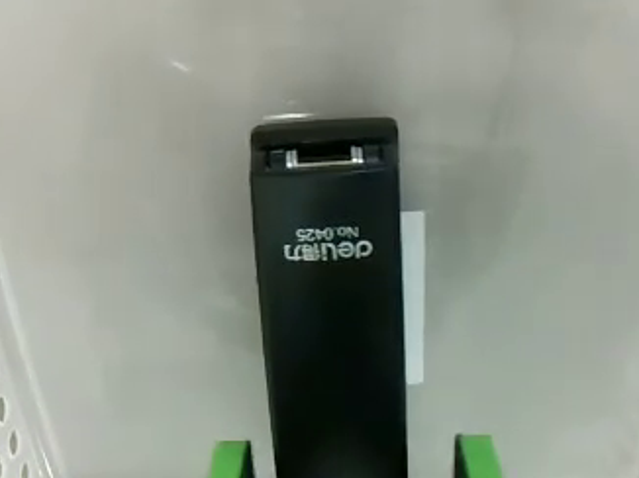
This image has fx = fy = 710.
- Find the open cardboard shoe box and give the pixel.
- This image doesn't seem to have an open cardboard shoe box in it.
